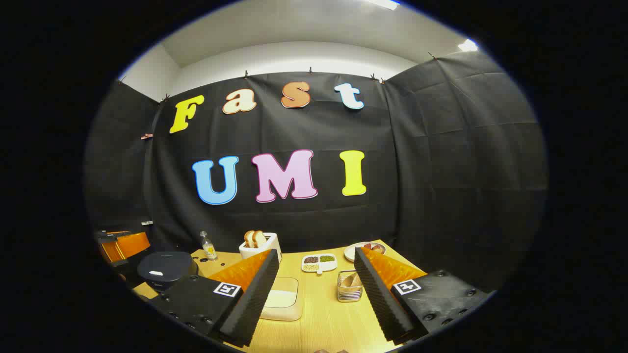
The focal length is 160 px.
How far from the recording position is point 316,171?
3.024 feet

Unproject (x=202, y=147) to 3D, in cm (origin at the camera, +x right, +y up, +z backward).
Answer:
(-67.7, 22.1, -75.1)

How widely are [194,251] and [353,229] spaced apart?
110.3 cm

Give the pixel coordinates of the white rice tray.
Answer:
(281, 301)

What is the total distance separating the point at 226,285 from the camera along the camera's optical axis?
62 millimetres

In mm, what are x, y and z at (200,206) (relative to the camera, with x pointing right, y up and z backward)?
(-688, -180, -745)

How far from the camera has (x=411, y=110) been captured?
3.322 ft

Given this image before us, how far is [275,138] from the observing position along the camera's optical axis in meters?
0.86

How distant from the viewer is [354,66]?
1195mm

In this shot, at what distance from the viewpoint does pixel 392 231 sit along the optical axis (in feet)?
3.43

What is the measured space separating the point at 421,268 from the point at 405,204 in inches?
23.63

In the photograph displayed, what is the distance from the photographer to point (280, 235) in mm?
845

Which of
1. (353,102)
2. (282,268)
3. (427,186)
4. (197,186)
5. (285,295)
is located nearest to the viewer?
(285,295)

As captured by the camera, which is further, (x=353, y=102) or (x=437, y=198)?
(x=353, y=102)

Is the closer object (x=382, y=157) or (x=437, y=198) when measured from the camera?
(x=437, y=198)

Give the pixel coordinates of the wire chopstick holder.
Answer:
(349, 291)

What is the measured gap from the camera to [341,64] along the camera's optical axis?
44.90 inches

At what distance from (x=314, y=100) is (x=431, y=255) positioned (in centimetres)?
148.2

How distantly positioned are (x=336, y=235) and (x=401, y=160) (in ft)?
2.61
